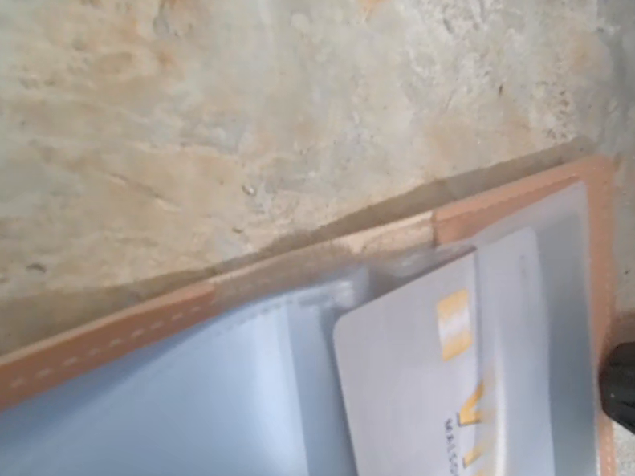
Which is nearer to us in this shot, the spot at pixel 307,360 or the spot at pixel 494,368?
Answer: The spot at pixel 307,360.
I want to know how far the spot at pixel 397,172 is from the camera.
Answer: 9.6 cm.
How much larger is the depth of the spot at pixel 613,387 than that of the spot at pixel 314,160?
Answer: 4.3 cm.
